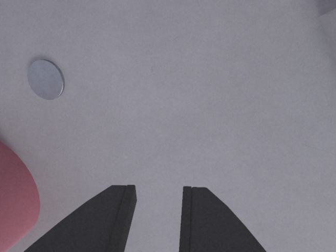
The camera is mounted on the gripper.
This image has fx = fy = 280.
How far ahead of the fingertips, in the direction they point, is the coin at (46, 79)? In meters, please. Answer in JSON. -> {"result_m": 0.091}
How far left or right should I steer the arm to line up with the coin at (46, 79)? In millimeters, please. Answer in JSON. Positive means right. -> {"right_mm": -76}
